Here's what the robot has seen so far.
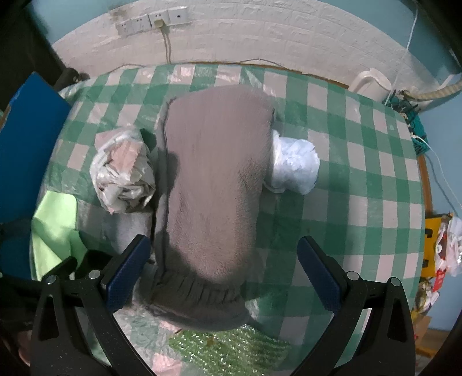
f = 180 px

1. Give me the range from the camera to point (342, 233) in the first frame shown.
15.9 centimeters
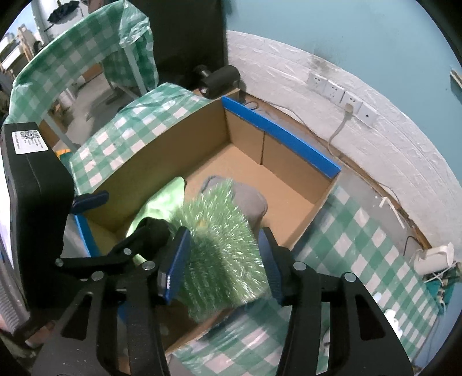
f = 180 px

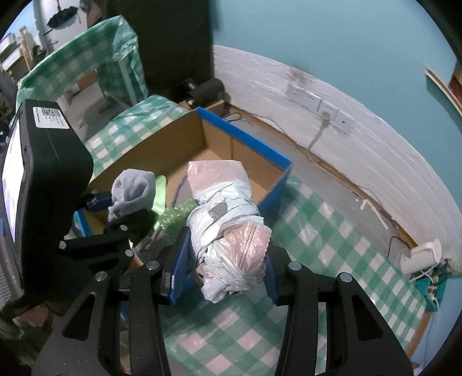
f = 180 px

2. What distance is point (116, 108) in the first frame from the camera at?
19.6 centimeters
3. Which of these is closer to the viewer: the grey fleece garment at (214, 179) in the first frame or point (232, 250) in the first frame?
Point (232, 250) in the first frame
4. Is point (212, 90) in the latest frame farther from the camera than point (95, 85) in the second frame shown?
No
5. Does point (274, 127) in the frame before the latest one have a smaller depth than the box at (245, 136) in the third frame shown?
Yes
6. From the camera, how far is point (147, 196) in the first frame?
12.0 centimeters
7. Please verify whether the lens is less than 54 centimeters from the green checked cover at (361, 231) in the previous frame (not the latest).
Yes
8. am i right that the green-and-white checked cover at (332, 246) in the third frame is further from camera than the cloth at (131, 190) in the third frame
Yes
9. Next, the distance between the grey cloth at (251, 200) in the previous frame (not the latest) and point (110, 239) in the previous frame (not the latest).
24.4 centimeters
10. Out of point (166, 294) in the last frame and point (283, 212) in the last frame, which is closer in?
Point (166, 294) in the last frame
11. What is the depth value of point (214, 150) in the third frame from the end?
13.3 centimeters
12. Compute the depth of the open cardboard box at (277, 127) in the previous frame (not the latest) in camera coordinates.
22.8 centimeters
